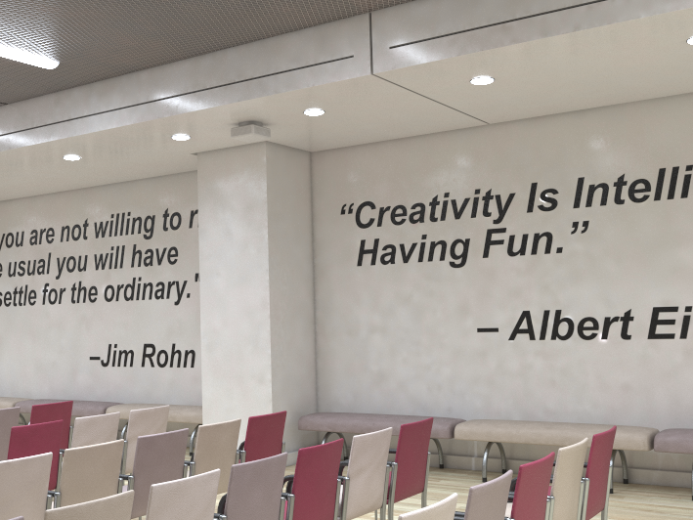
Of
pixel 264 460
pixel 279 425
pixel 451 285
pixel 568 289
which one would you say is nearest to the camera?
pixel 264 460

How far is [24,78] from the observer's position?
843 centimetres

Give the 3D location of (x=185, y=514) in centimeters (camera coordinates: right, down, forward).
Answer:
(-73, 115, 386)

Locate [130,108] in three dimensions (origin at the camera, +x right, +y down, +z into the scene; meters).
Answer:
(-2.09, -1.47, 8.35)

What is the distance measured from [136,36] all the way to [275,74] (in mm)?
1209

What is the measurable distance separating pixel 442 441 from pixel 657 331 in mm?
2466

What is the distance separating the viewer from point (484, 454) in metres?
8.21

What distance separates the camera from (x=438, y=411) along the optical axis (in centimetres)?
909

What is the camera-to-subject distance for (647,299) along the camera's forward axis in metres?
8.02

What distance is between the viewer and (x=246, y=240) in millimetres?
9482

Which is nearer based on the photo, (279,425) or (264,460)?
(264,460)

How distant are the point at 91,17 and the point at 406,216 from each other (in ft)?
13.0

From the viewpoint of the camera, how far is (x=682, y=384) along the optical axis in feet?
25.7

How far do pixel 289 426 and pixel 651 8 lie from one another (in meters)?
5.70

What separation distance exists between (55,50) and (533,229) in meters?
4.78

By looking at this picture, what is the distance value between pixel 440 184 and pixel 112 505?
248 inches

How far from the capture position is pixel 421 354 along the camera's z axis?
922 cm

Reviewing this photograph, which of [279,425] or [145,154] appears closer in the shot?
[279,425]

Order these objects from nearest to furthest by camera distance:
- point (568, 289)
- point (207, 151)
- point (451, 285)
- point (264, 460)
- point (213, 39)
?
point (264, 460) → point (213, 39) → point (568, 289) → point (451, 285) → point (207, 151)

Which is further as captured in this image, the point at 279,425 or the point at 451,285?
the point at 451,285

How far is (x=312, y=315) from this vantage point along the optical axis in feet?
32.6

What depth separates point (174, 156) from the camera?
10.0 m

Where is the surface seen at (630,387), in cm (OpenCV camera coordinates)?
(262, 118, 806)
